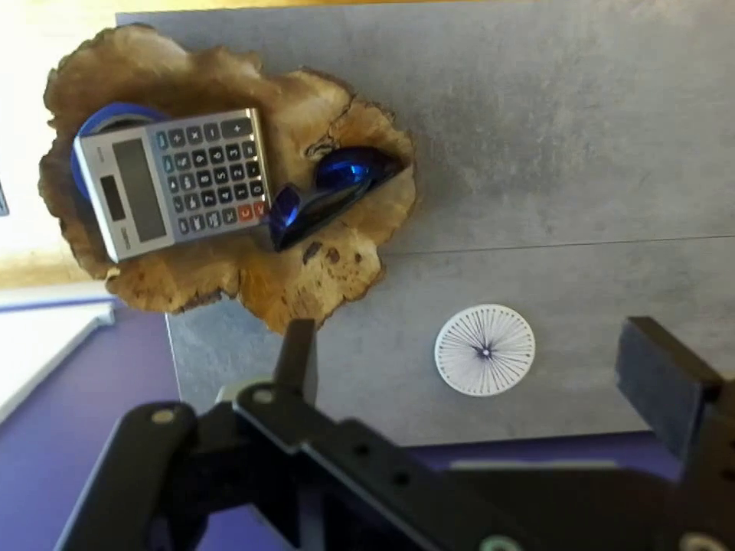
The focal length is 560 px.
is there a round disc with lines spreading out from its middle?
yes, there's a round disc with lines like that on the grey surface.
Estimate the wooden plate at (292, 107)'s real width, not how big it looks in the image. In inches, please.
Around 11.5 inches.
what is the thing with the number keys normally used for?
it's used for doing sums and other maths.
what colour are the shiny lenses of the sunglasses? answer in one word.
blue
